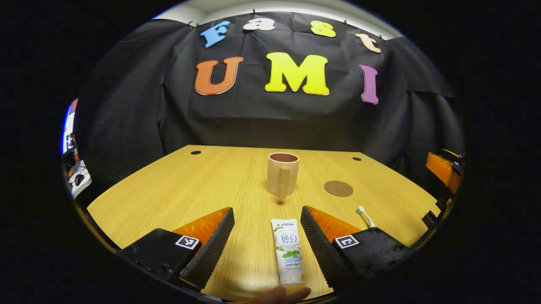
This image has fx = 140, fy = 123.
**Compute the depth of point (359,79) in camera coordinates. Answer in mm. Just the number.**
528

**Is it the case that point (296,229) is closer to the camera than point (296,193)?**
Yep.

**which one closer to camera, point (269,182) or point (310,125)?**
point (269,182)

